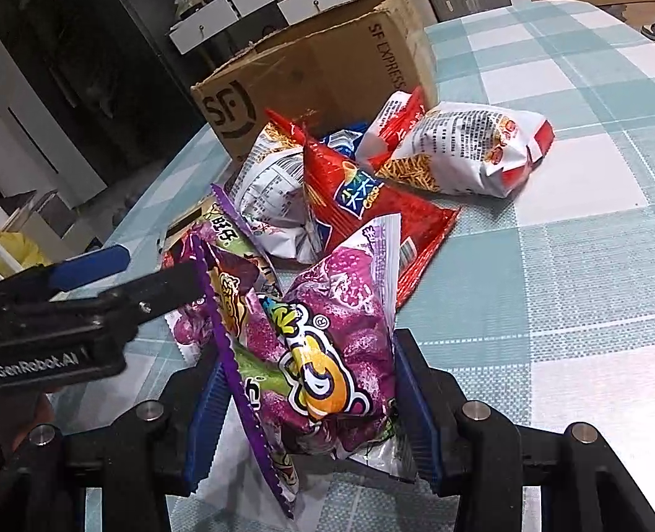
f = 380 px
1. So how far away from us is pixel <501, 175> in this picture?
16.9 cm
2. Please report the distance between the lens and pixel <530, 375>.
12.5 cm
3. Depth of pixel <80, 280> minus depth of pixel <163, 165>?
-215.6 cm
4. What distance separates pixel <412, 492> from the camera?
11.5 cm
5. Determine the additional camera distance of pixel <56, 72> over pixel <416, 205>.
173.2 cm
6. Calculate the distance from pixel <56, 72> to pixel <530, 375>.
303.3 cm
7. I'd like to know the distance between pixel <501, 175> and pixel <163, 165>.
258.8 cm
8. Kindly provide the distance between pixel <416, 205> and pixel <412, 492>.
13.0 cm
